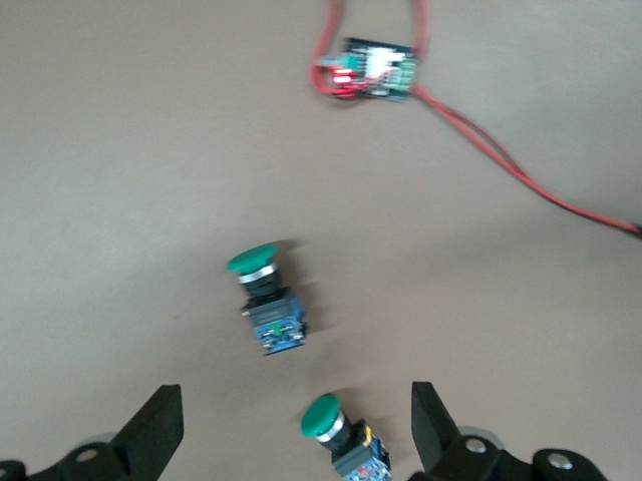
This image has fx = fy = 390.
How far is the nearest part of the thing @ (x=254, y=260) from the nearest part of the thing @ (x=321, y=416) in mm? 123
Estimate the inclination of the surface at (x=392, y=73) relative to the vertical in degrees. 86
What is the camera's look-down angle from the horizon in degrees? 78
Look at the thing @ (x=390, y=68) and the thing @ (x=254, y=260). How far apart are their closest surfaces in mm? 126
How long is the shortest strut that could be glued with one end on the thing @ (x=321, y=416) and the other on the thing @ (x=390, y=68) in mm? 234
